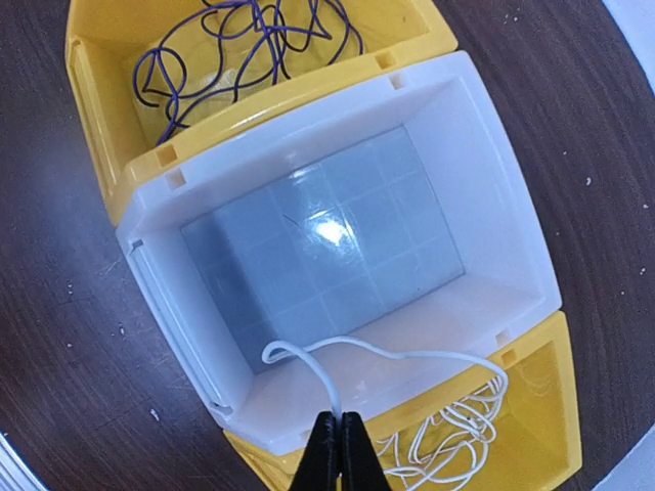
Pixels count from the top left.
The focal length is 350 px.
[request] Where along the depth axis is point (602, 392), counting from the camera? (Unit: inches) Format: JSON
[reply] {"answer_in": 9.1}
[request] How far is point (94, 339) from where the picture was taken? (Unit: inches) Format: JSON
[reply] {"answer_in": 7.4}
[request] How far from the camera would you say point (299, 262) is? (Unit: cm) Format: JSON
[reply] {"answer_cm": 19.6}
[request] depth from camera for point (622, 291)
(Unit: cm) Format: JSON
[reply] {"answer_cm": 22.6}
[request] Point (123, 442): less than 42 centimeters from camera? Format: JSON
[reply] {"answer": true}
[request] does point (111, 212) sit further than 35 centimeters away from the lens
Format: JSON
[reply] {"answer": false}
